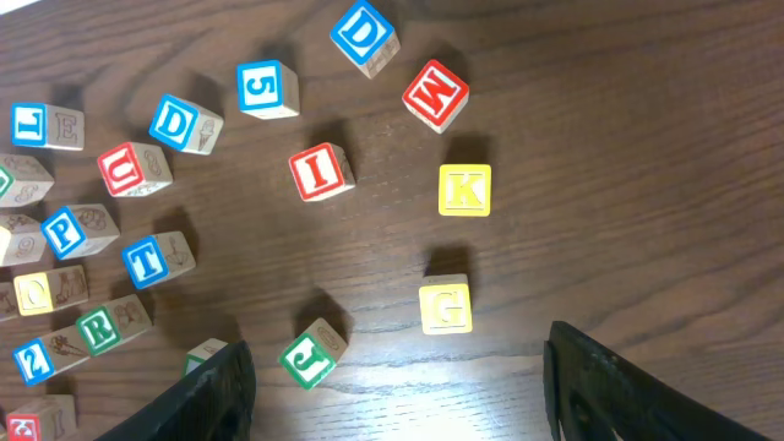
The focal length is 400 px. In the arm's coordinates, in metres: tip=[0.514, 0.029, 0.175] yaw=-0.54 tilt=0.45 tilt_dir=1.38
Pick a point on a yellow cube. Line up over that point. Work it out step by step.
Yellow cube: pixel (36, 292)
Spot straight below the gripper: (432, 267)
Error right in the picture ≈ -0.292 m
Error up in the picture ≈ -0.022 m
Picture right, in the arm's axes = (cos(yaw), sin(yaw)) = (cos(-0.54), sin(-0.54)) = (0.858, -0.514)
Picture up, in the arm's axes = (-sin(yaw), cos(yaw)) = (0.514, 0.858)
Move = error right * picture right + error up * picture up = -0.292 * (0.858, -0.514) + (-0.022) * (0.514, 0.858) = (-0.262, 0.131) m
New position = tip + move = (0.514, 0.029) + (-0.262, 0.131) = (0.252, 0.160) m
Length of the move = sqrt((-0.262)^2 + 0.131^2) = 0.293 m
Lined up to begin with (within 0.02 m)? 0.293 >= 0.02, so no
